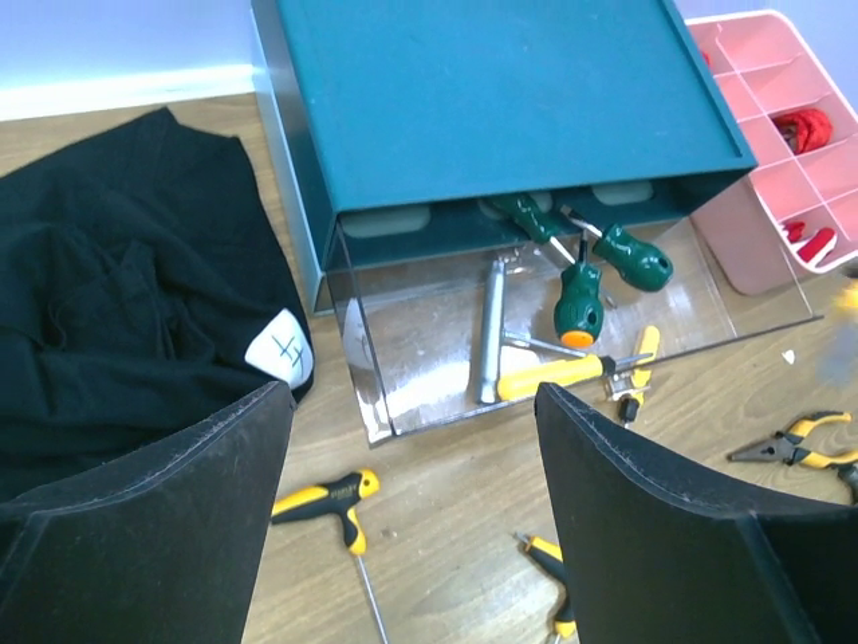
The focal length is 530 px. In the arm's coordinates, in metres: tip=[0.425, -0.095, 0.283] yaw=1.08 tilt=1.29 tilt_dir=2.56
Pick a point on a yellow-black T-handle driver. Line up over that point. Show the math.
Yellow-black T-handle driver: at (327, 495)
Going straight down, the gripper lands at: (323, 487)
Offset right in the picture ~ 0.004 m
Offset up in the picture ~ -0.005 m
Picture right, in the arm's axes = (cos(yaw), sin(yaw)) = (cos(1.08), sin(1.08)) = (0.471, 0.882)
Picture up, in the arm's axes = (-sin(yaw), cos(yaw)) = (-0.882, 0.471)
Move = offset right * picture right + offset up * picture up = 0.004 * (0.471, 0.882) + (-0.005) * (-0.882, 0.471) = (0.006, 0.001) m
Target = tip + move = (0.425, -0.095) + (0.006, 0.001) = (0.431, -0.094) m
Length of the move = sqrt(0.006**2 + 0.001**2) = 0.006 m
Lined up before moving (within 0.02 m)? 0.006 < 0.02, so yes
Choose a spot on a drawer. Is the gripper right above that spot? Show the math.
Drawer: at (404, 336)
Going straight down, the gripper lands at: (323, 487)
Offset right in the picture ~ 0.042 m
Offset up in the picture ~ 0.096 m
Picture right, in the arm's axes = (cos(yaw), sin(yaw)) = (cos(1.08), sin(1.08)) = (0.471, 0.882)
Picture up, in the arm's axes = (-sin(yaw), cos(yaw)) = (-0.882, 0.471)
Move = offset right * picture right + offset up * picture up = 0.042 * (0.471, 0.882) + 0.096 * (-0.882, 0.471) = (-0.065, 0.082) m
Target = tip + move = (0.425, -0.095) + (-0.065, 0.082) = (0.360, -0.013) m
Length of the move = sqrt((-0.065)**2 + 0.082**2) = 0.105 m
Lined up (within 0.02 m)? 0.105 >= 0.02, so no
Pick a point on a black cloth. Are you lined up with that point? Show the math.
Black cloth: at (122, 297)
Going straight down, the gripper lands at: (323, 487)
Offset right in the picture ~ -0.137 m
Offset up in the picture ~ 0.106 m
Picture right, in the arm's axes = (cos(yaw), sin(yaw)) = (cos(1.08), sin(1.08)) = (0.471, 0.882)
Picture up, in the arm's axes = (-sin(yaw), cos(yaw)) = (-0.882, 0.471)
Move = offset right * picture right + offset up * picture up = -0.137 * (0.471, 0.882) + 0.106 * (-0.882, 0.471) = (-0.158, -0.071) m
Target = tip + move = (0.425, -0.095) + (-0.158, -0.071) = (0.267, -0.166) m
Length of the move = sqrt((-0.158)**2 + (-0.071)**2) = 0.173 m
Lined up (within 0.02 m)? 0.173 >= 0.02, so no
